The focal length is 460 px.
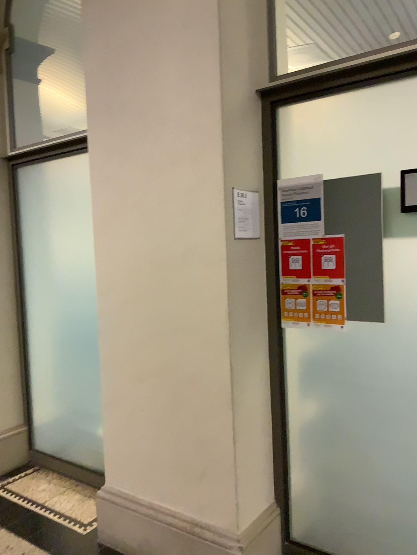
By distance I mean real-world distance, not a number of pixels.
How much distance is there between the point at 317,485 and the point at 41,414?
216cm

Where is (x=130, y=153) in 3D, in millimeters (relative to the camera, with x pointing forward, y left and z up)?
(2172, 363, 552)

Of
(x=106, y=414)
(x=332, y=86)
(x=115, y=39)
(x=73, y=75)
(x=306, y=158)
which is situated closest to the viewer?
(x=332, y=86)

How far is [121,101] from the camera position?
219 cm

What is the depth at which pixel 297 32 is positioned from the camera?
231 centimetres

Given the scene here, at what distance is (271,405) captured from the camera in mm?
2166

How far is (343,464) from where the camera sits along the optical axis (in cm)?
202

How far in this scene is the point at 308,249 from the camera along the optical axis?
2031mm

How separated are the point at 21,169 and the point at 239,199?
200cm

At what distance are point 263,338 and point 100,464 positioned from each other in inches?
61.6

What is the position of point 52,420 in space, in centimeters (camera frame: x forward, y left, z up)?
(329, 111, -106)

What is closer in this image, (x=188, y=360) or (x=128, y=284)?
(x=188, y=360)

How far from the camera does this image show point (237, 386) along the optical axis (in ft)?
6.40

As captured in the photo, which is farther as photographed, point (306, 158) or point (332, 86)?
point (306, 158)

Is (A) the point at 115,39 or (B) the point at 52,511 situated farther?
(B) the point at 52,511

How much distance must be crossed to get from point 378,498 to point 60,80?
3345 millimetres

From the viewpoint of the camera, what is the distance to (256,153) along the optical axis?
199cm

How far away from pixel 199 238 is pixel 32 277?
1.84 metres

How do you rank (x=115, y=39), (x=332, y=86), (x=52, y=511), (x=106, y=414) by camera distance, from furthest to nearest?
(x=52, y=511)
(x=106, y=414)
(x=115, y=39)
(x=332, y=86)

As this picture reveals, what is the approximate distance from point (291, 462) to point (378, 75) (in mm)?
1721

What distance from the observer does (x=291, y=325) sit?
6.94 ft

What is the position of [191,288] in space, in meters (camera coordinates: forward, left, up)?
(2.01, 0.07, -0.07)

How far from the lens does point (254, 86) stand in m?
2.00
